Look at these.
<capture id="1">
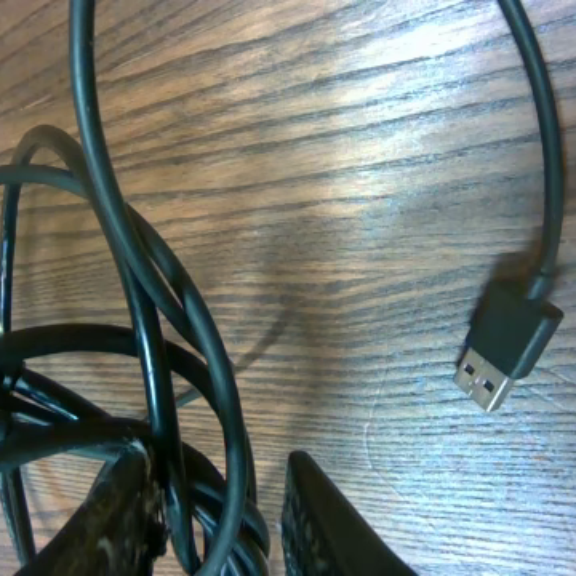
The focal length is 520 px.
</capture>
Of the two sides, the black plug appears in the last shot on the right.
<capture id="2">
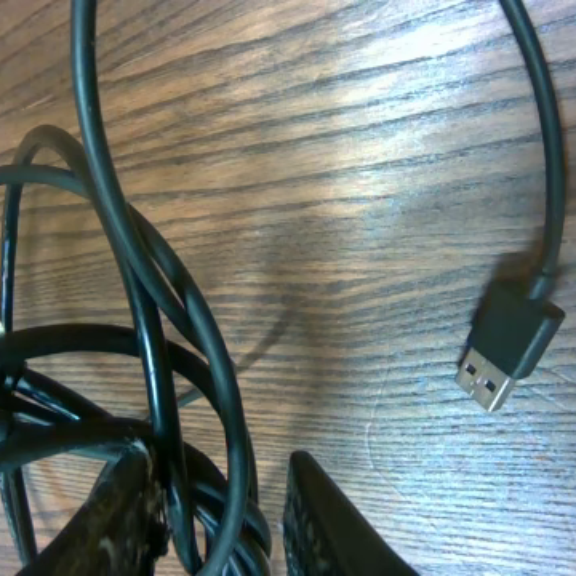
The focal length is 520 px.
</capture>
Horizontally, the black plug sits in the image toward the right.
